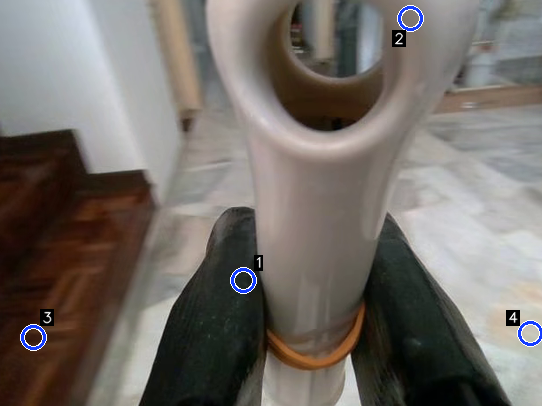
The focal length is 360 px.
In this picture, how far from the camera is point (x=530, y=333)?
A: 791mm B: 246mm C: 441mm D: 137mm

A

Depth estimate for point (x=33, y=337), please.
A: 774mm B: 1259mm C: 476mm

A

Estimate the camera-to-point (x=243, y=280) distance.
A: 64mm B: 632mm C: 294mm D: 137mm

A

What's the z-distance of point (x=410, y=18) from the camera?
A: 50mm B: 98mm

A

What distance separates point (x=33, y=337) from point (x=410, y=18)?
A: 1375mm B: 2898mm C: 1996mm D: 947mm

D

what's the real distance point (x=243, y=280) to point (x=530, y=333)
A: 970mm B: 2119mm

A

